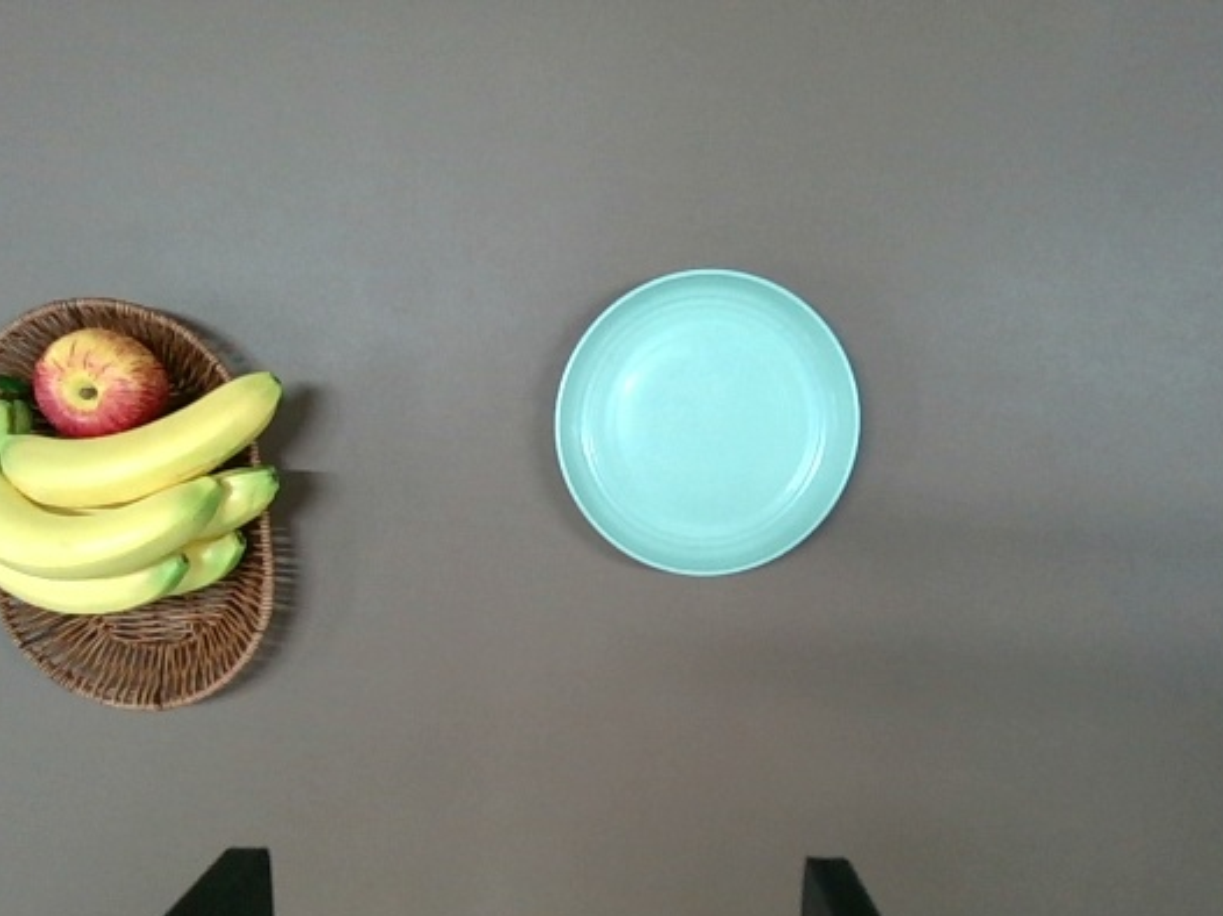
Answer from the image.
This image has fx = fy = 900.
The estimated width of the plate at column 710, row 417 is 19.8 cm.
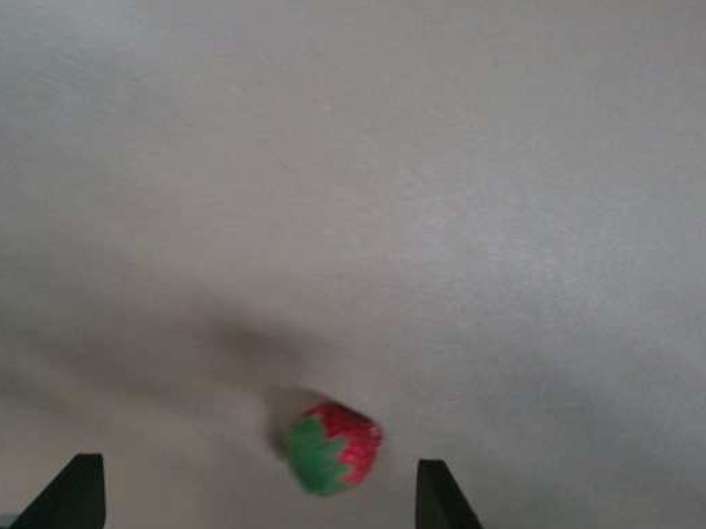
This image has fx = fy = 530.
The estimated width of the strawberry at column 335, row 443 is 3.3 cm.
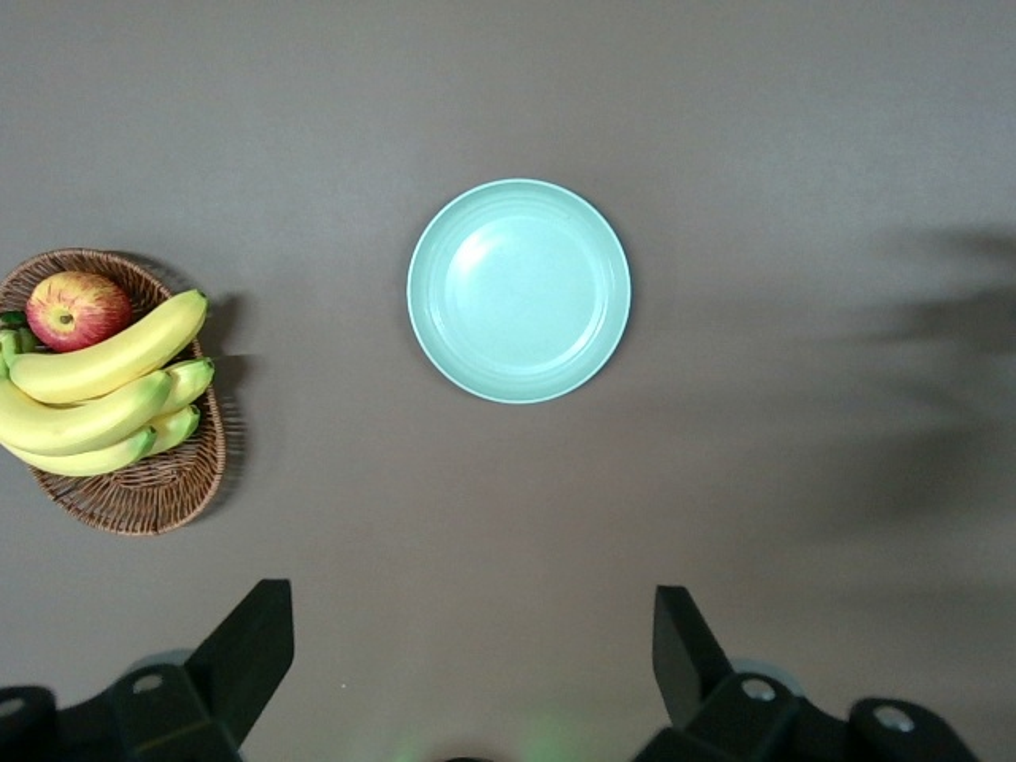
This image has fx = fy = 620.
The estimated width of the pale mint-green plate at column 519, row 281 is 19.7 cm.
